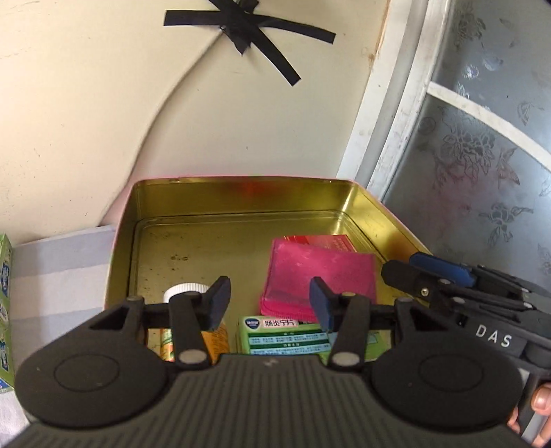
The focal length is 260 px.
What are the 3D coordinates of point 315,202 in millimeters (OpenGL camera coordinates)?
(56, 31, -366)

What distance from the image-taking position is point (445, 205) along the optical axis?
363mm

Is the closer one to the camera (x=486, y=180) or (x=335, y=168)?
(x=486, y=180)

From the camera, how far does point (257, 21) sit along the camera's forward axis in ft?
0.762

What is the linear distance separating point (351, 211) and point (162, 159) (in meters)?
0.271

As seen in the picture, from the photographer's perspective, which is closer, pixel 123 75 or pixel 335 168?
pixel 123 75

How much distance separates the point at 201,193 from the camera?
30.1 centimetres

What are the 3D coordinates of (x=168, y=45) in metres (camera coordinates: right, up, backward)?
(-0.109, 0.185, -0.206)

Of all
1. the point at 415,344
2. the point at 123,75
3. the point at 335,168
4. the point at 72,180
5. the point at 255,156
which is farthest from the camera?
the point at 335,168

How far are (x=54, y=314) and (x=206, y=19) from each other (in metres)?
0.330

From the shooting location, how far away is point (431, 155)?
1.204 ft

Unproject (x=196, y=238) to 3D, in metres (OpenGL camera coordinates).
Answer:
(-0.092, -0.017, -0.295)

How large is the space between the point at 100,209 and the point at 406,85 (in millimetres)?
498

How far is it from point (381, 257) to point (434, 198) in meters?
0.167

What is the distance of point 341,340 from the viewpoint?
0.068 m

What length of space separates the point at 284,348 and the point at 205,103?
266mm

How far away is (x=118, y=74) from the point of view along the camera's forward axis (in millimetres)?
196

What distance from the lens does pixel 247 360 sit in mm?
61

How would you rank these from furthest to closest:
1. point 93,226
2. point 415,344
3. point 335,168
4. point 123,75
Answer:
point 335,168 > point 93,226 > point 123,75 > point 415,344

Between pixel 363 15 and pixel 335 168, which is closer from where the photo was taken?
pixel 363 15

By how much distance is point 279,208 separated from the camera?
1.171ft

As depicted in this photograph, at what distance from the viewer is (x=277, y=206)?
354 millimetres

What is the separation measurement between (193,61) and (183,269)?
22.4cm
